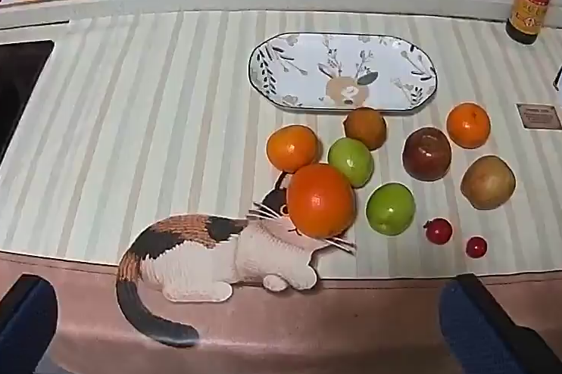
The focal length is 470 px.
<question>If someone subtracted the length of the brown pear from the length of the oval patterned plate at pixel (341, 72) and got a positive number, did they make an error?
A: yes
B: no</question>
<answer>B</answer>
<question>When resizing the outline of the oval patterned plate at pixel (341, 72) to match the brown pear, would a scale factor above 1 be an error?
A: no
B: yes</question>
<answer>B</answer>
